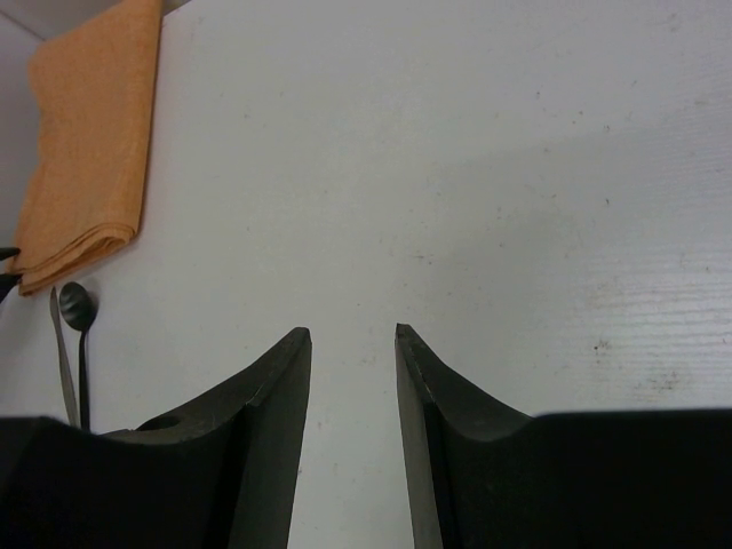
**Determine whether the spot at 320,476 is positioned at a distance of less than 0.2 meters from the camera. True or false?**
False.

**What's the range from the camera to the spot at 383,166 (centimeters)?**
32.6 centimeters.

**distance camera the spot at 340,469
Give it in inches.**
11.0 inches.

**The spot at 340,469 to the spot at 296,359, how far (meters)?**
0.187 meters.

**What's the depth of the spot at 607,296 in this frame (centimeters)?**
22.8 centimeters.

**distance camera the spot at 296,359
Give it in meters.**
0.118 meters.

